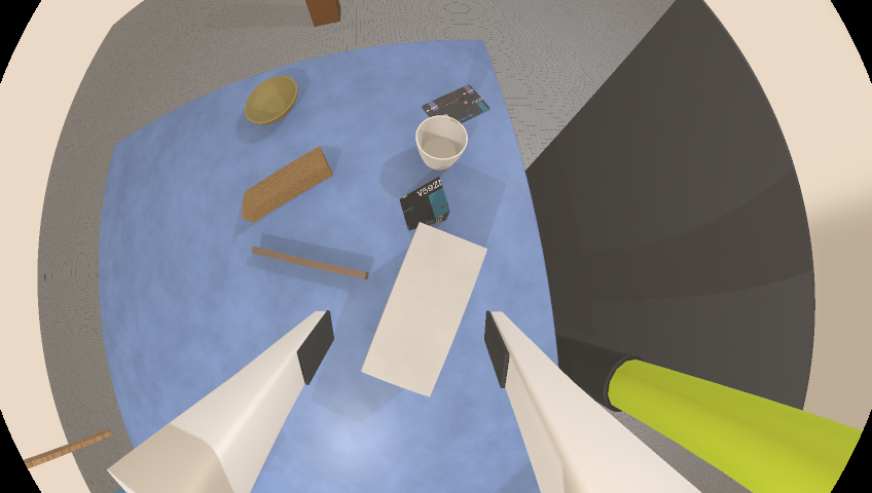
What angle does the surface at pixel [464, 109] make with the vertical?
90 degrees
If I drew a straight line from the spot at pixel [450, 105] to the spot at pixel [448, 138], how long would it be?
6.3 centimeters
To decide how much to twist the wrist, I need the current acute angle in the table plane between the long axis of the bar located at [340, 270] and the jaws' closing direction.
11 degrees
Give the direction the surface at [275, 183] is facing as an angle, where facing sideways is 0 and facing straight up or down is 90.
57 degrees
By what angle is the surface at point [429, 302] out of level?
0 degrees
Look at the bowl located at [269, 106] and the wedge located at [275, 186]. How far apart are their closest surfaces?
6.8 centimeters
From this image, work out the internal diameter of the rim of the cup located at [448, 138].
5.8 centimeters
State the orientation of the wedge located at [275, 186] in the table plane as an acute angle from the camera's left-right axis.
29 degrees
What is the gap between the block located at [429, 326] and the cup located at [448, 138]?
8.4 centimeters
